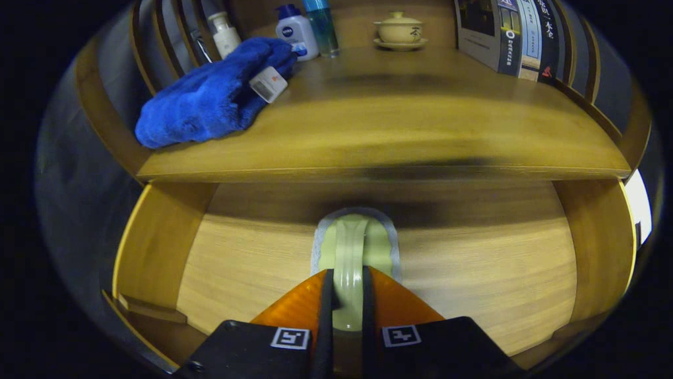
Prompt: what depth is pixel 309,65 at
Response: 26.3 centimetres

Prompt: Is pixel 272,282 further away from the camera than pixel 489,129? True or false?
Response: true

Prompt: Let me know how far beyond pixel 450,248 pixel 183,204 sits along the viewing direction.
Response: 5.9 centimetres

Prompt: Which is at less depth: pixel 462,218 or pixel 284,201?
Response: pixel 462,218

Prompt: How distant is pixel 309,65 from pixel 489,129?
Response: 26.3 centimetres

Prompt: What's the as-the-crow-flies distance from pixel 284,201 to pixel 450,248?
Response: 19.6 centimetres

